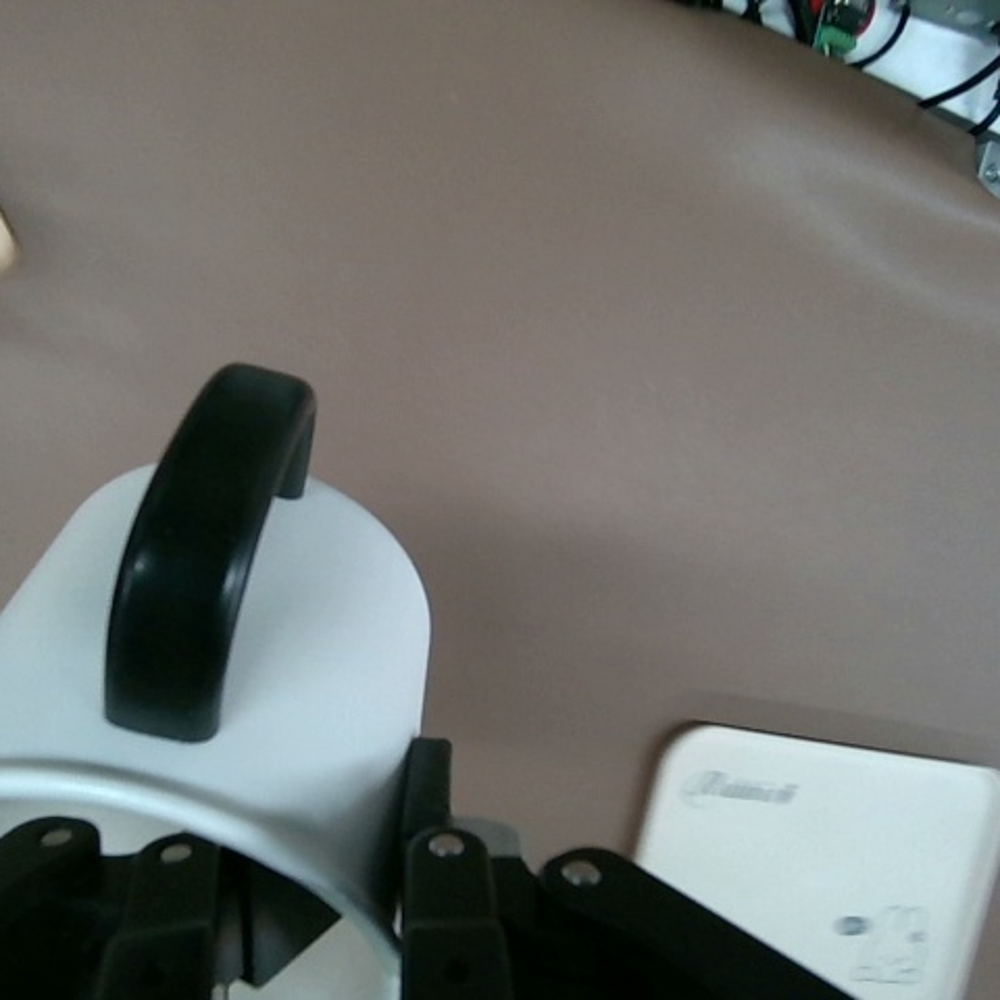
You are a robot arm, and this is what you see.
I need the length of the black handle at (240, 448). Report lengths in millimeters.

57 mm.

Before I pick it up, is the black handle at (240, 448) wider than 30 mm? True or false?

False.

